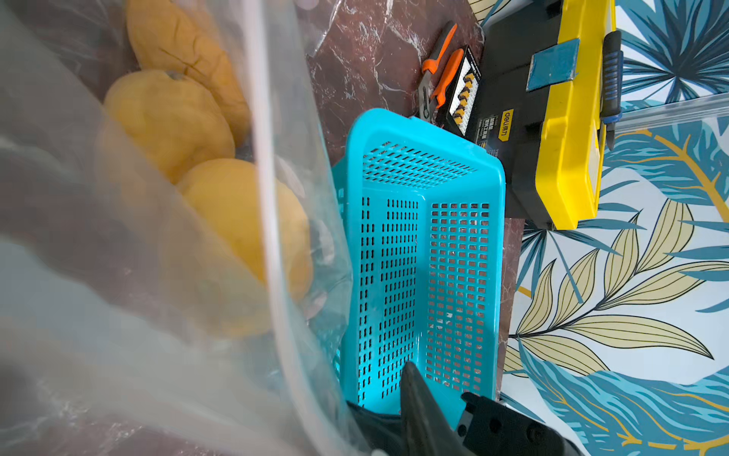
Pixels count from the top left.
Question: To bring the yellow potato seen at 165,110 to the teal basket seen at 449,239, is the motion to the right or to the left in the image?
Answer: Right

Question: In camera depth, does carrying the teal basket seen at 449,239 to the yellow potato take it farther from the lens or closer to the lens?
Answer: Closer

